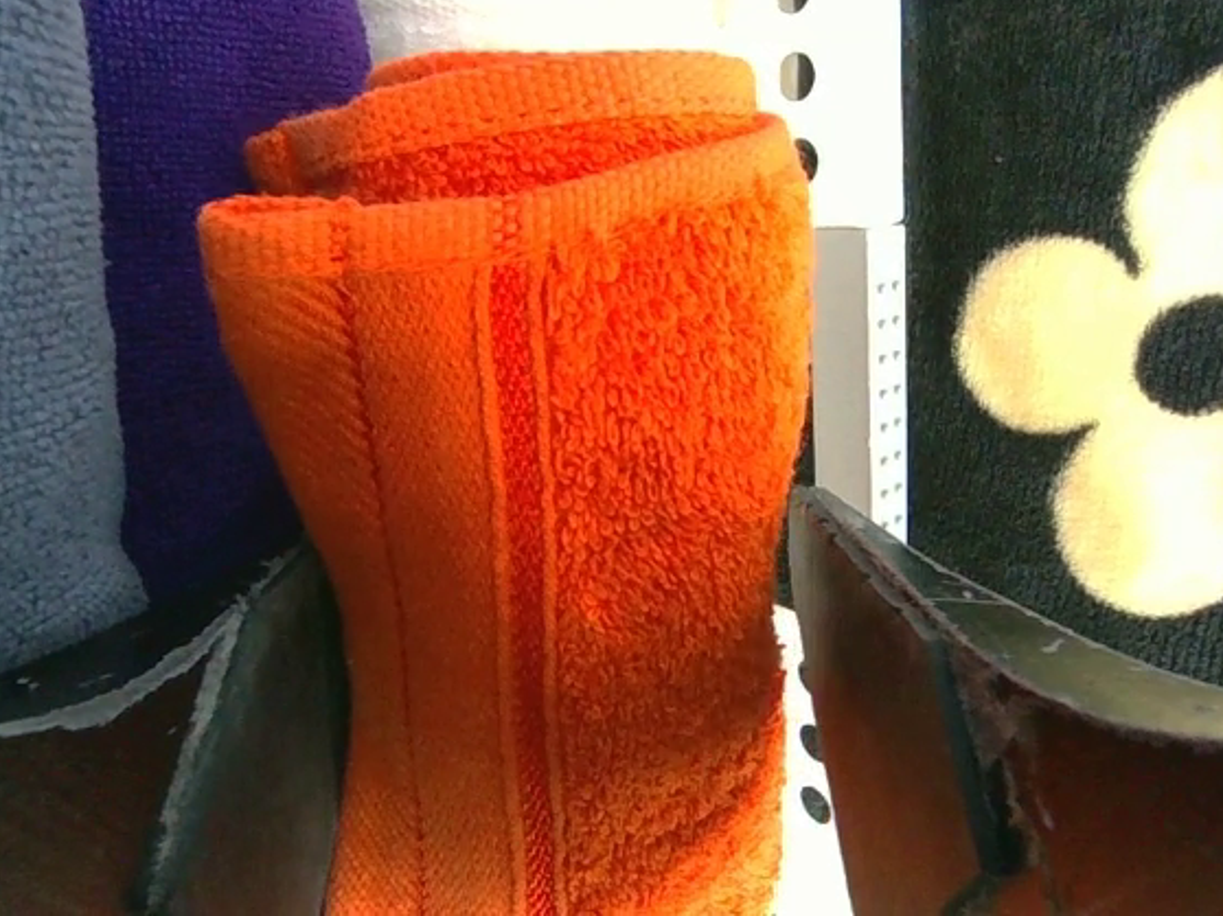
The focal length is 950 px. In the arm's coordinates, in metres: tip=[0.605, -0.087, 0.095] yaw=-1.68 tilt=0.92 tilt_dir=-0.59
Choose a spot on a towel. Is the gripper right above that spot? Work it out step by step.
Towel: pixel (511, 323)
Going straight down, the gripper lands at: (583, 513)
Error right in the picture ≈ -0.035 m
Error up in the picture ≈ 0.030 m
Picture right, in the arm's axes = (cos(yaw), sin(yaw)) = (cos(-1.68), sin(-1.68)) = (-0.109, -0.994)
Picture up, in the arm's axes = (-sin(yaw), cos(yaw)) = (0.994, -0.109)
Move = error right × picture right + error up × picture up = -0.035 × (-0.109, -0.994) + 0.030 × (0.994, -0.109) = (0.034, 0.032) m
Goal = tip + move = (0.605, -0.087) + (0.034, 0.032) = (0.639, -0.055) m
Distance to move = √(0.034² + 0.032²) = 0.047 m
Lined up (within 0.02 m)? 0.047 ≥ 0.02, so no
